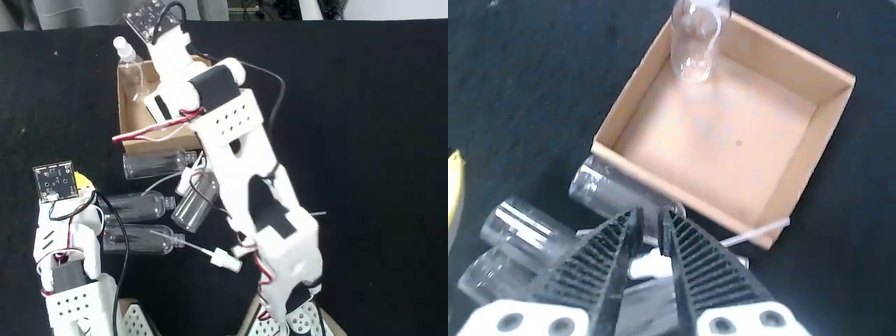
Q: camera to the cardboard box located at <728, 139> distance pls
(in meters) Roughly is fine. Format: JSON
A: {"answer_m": 0.29}
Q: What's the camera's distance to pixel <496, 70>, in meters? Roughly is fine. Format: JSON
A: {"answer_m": 0.30}
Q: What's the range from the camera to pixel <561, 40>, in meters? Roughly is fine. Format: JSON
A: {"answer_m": 0.30}
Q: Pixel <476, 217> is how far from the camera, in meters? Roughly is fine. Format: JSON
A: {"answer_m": 0.29}
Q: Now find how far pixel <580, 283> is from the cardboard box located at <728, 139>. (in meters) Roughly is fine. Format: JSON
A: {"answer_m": 0.23}
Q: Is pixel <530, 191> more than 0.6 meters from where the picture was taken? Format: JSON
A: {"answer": false}
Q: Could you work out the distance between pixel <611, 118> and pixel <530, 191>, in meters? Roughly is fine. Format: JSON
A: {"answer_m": 0.11}
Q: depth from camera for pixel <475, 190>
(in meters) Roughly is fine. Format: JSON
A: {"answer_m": 0.29}
